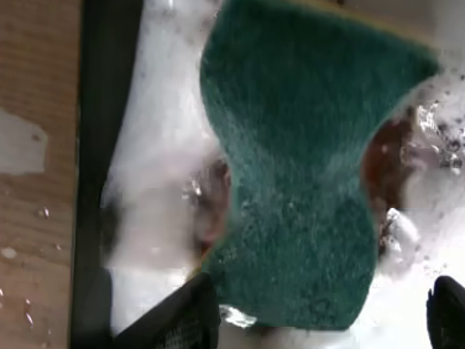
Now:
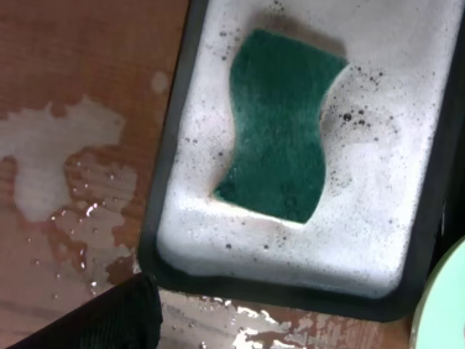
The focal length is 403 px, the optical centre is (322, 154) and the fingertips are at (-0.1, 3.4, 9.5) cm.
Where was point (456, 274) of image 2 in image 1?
out of view
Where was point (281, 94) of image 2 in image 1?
[295, 137]
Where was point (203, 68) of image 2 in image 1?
[155, 62]
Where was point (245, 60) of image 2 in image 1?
[222, 60]
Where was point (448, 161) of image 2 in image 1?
out of view
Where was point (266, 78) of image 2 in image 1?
[266, 100]
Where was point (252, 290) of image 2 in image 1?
out of view
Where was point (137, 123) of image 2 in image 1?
[68, 140]
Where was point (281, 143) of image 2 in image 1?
[299, 224]
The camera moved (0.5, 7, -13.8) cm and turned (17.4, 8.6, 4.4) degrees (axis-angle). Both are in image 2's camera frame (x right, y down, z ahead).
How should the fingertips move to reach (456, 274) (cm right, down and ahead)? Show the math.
Same point in image 1: out of view, so can't triangulate
Depth ≈ 29.9 cm
Right of the camera ≈ 10.1 cm
Down from the camera ≈ 8.9 cm
Offset = (right, down, depth) − fingertips = (10.1, 8.9, 29.9) − (-0.1, 3.4, 9.5) = (10.2, 5.5, 20.4) cm
Between the fingers? no
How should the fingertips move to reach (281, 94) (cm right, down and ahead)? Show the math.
Same point in image 1: (295, 137)
Lens distortion: small
With the camera's turn undone = (295, 137) rotated by (-17.4, -8.6, -4.4) degrees = (234, 268)
Parallax in y = 268 − 94 = 174 px
Pixels from centre = 268 − 154 = 114 px
Depth = (focal length × move down − pixels from centre × move ahead) / parallax = (403 × 7 − 114 × (-13.8)) / 174 = (2821 − (-1573.2)) / 174 = 4394.2 / 174 = 25.3 cm
Right of the camera = (x − centre x) × depth / focal length = (281 − 322) × 25.3 / 403 = -2.6 cm
Down from the camera = (y − centre y) × depth / focal length = (94 − 154) × 25.3 / 403 = -3.8 cm
Offset = (right, down, depth) − fingertips = (-2.6, -3.8, 25.3) − (-0.1, 3.4, 9.5) = (-2.5, -7.2, 15.8) cm
Between the fingers? no
